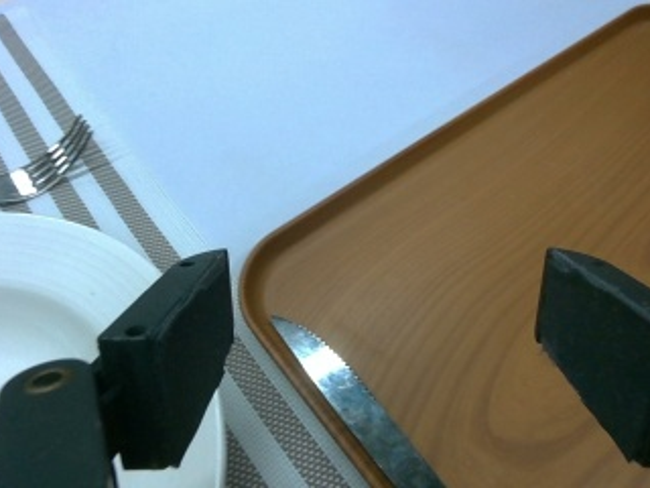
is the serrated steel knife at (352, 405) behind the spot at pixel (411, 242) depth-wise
No.
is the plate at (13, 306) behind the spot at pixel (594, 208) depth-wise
No.
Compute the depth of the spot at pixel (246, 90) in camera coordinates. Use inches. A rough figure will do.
Looks like 11 in.
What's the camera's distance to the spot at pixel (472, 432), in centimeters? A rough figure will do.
It's about 16 cm away.
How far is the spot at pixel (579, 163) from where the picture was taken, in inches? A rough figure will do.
9 in.
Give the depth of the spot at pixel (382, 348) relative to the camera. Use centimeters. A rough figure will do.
Approximately 18 cm.
